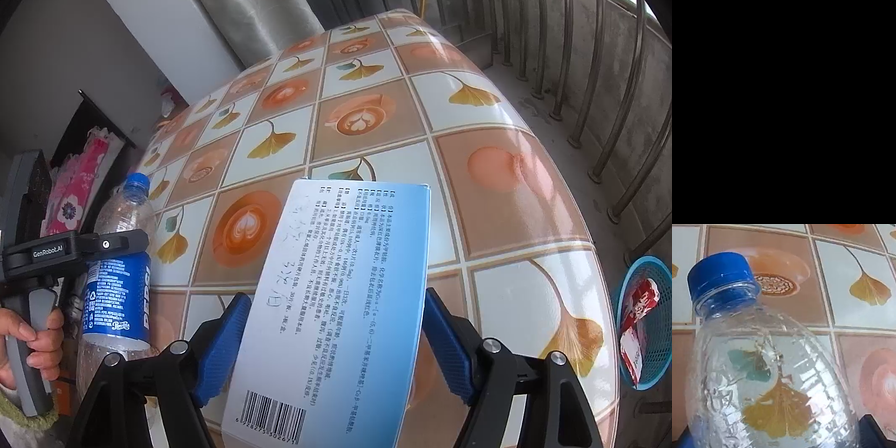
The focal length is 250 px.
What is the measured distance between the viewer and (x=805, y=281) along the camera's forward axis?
203 mm

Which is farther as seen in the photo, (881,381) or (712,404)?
(881,381)

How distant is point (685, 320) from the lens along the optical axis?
6.19 inches

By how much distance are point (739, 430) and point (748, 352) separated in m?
0.026

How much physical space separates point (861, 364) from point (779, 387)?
12.4cm

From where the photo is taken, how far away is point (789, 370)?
0.269 ft

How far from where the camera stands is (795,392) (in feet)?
0.259

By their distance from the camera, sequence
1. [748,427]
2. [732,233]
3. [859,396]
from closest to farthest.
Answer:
[748,427]
[859,396]
[732,233]

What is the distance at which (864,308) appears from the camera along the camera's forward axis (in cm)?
21.2

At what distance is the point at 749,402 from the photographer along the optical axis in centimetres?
7.7

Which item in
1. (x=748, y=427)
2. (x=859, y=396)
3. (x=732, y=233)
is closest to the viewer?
(x=748, y=427)

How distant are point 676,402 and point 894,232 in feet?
1.029

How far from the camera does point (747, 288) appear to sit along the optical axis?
0.103 meters

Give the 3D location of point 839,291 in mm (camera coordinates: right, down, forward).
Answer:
(47, -38, 211)

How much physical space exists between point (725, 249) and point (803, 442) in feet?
0.538

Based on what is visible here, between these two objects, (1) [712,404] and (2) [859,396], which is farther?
(2) [859,396]

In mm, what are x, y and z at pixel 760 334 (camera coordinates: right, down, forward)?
(-8, -1, 88)

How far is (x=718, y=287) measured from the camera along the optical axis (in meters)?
0.099

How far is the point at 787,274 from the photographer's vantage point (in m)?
0.200

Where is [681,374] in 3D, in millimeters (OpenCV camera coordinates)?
(-61, 22, 143)

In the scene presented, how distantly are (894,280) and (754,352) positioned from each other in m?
0.214

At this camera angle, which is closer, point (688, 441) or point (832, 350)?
point (688, 441)

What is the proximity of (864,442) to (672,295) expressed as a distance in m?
0.147
